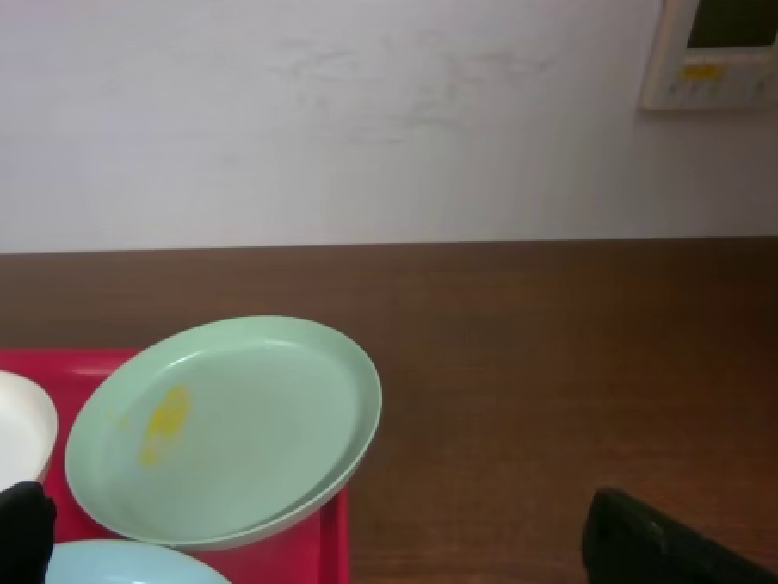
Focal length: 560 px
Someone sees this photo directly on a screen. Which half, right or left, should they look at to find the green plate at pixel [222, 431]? left
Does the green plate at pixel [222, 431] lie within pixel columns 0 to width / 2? yes
